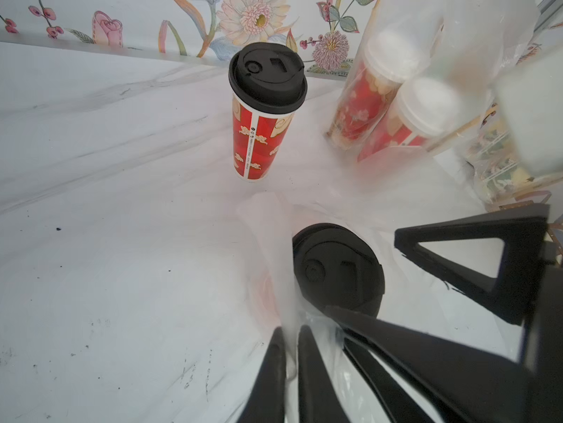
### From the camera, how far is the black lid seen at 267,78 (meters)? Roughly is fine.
That's 0.24m.

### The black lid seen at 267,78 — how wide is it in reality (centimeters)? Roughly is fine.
I'd put it at 8cm.

